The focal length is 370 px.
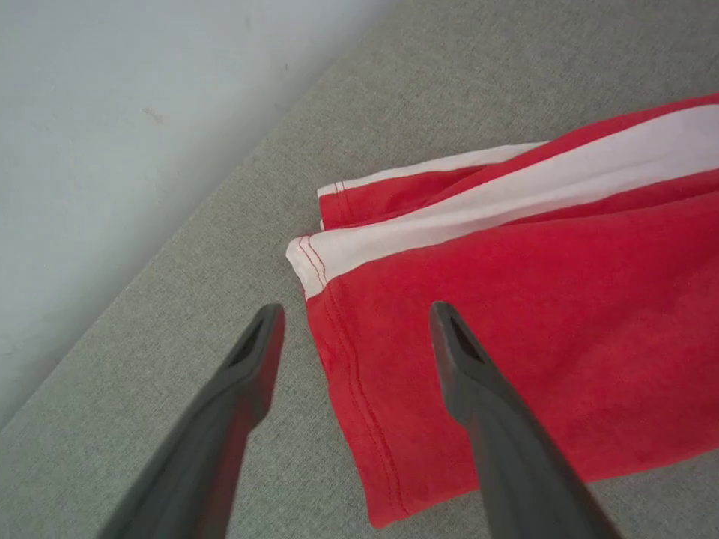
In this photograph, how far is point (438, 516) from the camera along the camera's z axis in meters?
0.185

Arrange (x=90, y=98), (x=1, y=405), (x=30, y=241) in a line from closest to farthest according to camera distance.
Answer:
(x=90, y=98) → (x=30, y=241) → (x=1, y=405)

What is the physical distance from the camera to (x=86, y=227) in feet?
0.981

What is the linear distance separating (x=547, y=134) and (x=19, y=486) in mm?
420

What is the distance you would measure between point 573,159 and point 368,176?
0.127 meters

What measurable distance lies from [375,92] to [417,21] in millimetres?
75

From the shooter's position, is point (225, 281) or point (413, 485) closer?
point (413, 485)

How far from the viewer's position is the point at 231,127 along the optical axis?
333mm

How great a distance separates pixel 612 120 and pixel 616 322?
0.124 m

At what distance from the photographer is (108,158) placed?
267 mm

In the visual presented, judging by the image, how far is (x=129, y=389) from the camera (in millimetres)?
243

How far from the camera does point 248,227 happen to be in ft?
0.851

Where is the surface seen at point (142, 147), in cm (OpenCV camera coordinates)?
(-16.6, -9.4, 28.1)

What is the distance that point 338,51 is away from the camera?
1.144 ft

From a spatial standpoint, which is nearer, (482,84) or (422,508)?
(422,508)

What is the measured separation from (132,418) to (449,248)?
0.737 ft

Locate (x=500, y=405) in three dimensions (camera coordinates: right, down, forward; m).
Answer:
(0.027, 0.026, 0.070)

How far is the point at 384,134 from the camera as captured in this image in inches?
10.11

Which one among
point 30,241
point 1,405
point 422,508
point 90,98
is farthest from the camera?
point 1,405

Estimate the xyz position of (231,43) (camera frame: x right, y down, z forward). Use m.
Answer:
(-0.095, -0.167, 0.266)

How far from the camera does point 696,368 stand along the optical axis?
17.4 centimetres

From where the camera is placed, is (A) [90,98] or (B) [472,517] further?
(A) [90,98]

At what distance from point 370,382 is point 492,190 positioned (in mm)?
133
